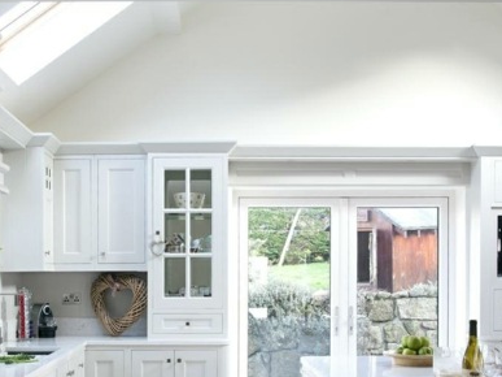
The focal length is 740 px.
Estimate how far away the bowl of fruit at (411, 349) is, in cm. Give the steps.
Opposite edges: (388, 352), (433, 352)
True size ≈ 23.9 cm
Size in the image = 433 − 388 = 45 px
Depth = focal length × true size / size in the image = 740 × 23.9 / 45 = 393.0 cm
